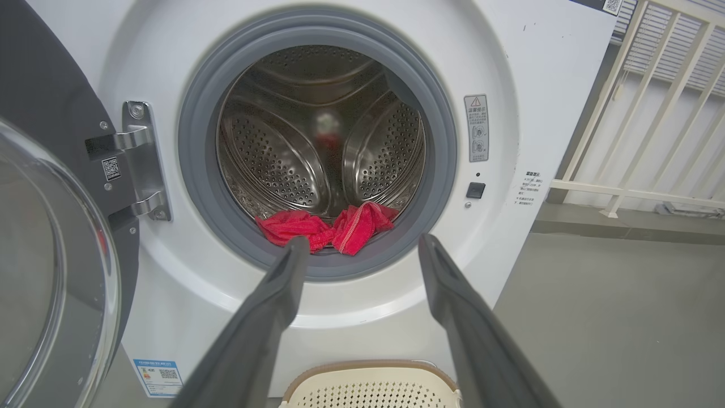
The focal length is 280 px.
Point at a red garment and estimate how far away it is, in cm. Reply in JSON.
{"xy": [361, 221], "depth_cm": 44.9}
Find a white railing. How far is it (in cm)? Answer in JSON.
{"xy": [653, 140], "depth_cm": 134.7}
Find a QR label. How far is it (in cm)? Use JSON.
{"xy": [111, 170], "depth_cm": 25.9}
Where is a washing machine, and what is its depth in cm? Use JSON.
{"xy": [210, 114], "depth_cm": 29.7}
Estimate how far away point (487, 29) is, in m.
0.275
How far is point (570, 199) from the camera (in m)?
1.634
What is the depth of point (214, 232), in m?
0.362
